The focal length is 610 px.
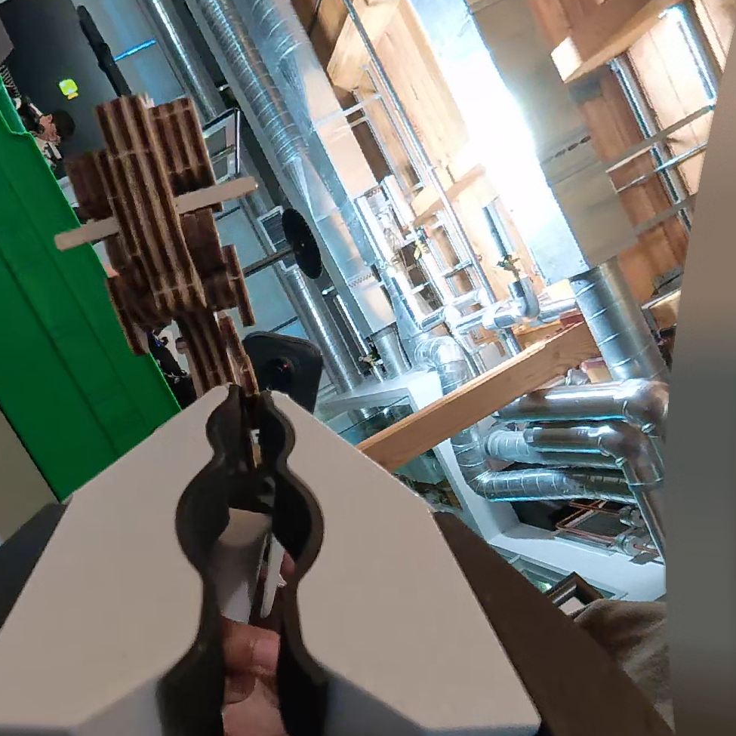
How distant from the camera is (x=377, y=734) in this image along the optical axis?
0.207 ft

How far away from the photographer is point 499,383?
3.251 metres

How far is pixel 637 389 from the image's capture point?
2732 mm

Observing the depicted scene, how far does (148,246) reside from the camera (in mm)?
135

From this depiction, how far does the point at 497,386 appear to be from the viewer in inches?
127.90

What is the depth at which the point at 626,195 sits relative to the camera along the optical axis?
3417mm

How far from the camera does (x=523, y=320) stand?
3483 millimetres

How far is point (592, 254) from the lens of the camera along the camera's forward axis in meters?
2.852

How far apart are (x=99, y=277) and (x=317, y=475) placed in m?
0.319

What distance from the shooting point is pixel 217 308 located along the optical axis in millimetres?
147

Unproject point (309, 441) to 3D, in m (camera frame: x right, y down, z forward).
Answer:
(-0.011, 0.014, 0.110)

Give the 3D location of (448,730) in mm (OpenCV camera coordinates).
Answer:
(8, 39, 62)

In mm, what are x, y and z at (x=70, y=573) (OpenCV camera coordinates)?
(-40, 28, 74)
